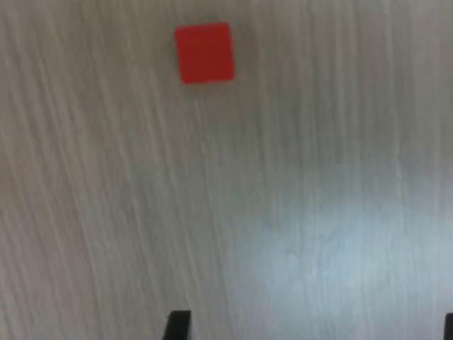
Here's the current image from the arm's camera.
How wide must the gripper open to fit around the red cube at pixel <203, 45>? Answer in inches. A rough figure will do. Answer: About 1 in.
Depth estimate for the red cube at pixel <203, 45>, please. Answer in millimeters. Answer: About 195 mm.
